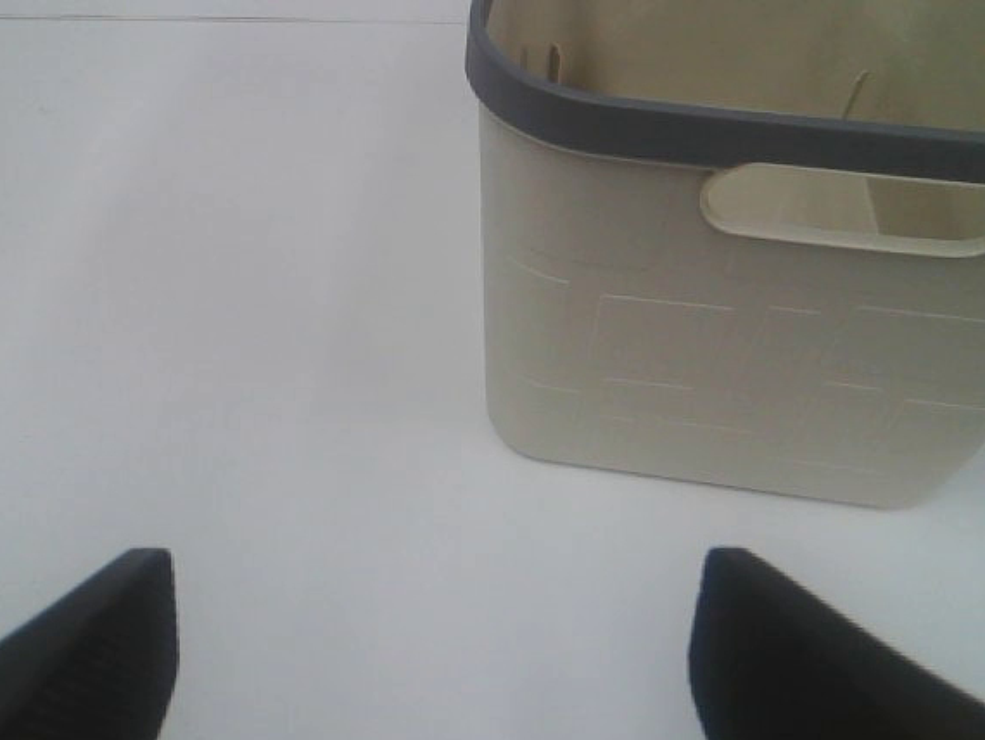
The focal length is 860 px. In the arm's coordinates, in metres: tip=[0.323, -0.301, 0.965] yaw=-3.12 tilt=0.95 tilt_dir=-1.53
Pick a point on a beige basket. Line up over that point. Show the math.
Beige basket: pixel (711, 312)
Going straight down, the gripper lands: below the picture
Error right in the picture ≈ 0.100 m
Error up in the picture ≈ 0.153 m
Picture right, in the arm's axes = (cos(yaw), sin(yaw)) = (cos(-3.12), sin(-3.12)) = (-1.000, -0.022)
Picture up, in the arm's axes = (-sin(yaw), cos(yaw)) = (0.022, -1.000)
Move = error right * picture right + error up * picture up = 0.100 * (-1.000, -0.022) + 0.153 * (0.022, -1.000) = (-0.097, -0.155) m
Goal = tip + move = (0.323, -0.301) + (-0.097, -0.155) = (0.226, -0.456) m
Distance to move = sqrt((-0.097)^2 + (-0.155)^2) = 0.183 m
Lined up before the move (within 0.02 m)? 0.183 >= 0.02, so no
